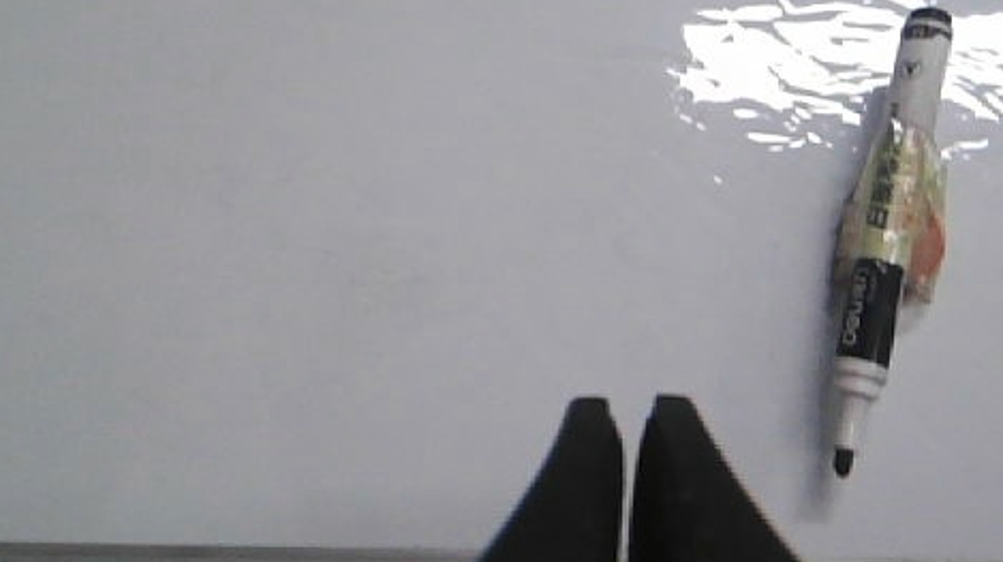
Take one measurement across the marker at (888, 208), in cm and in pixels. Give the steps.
Physical size ≈ 11.9 cm
Endpoints: (836, 406), (942, 11)
Apparent size = √((942 − 836)² + (406 − 11)²) = 409 px
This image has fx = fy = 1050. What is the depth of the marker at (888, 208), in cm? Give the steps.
Depth = focal length × physical size / apparent size = 1050 × 11.9 / 409 = 30.6 cm
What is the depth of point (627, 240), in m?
0.312
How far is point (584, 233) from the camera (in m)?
0.312
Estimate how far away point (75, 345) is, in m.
0.294
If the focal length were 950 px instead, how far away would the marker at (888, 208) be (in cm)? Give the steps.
Depth = focal length × physical size / apparent size = 950 × 11.9 / 409 = 27.6 cm
